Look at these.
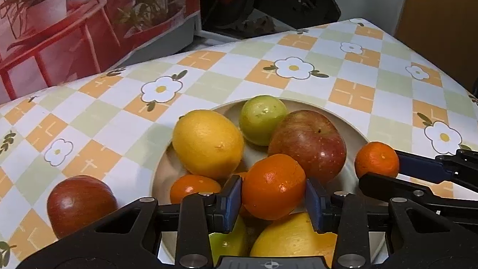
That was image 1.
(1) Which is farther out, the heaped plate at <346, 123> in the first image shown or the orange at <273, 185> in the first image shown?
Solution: heaped plate
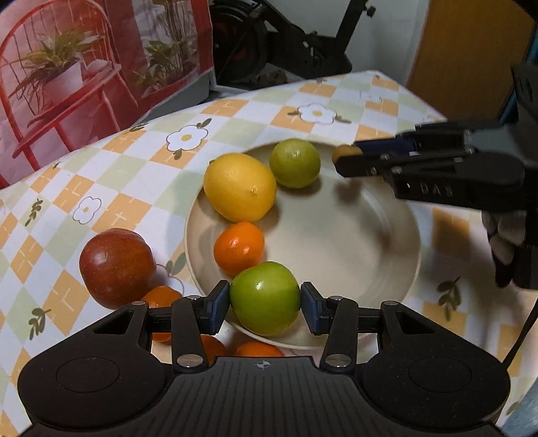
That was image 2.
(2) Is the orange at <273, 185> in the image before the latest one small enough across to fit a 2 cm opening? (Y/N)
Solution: N
